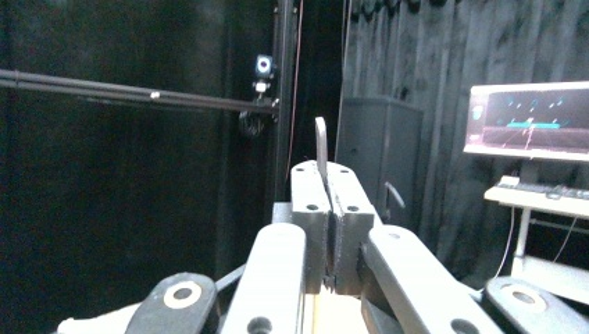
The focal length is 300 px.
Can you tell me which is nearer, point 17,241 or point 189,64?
point 17,241

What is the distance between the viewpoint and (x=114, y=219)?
43.40 inches

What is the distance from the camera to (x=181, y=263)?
132.2 centimetres

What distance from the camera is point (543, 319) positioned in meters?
0.048

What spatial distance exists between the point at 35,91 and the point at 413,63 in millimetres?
2037

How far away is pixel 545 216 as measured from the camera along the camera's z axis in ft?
5.063

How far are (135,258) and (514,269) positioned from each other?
1770mm

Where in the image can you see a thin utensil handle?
[320,149]

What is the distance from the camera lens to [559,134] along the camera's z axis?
4.627ft

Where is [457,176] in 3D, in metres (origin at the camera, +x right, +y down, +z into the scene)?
(1.037, 0.059, 1.905)

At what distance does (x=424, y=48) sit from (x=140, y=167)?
1878 millimetres

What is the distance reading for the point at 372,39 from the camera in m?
2.262

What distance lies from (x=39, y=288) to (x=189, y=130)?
73.8cm

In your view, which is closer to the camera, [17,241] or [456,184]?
[17,241]

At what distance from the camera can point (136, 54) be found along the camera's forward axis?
111.7 cm

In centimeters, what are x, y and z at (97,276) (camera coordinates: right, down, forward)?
(-70.5, 39.3, 107.8)

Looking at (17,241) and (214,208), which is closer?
(17,241)

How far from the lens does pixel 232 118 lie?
145.6 cm
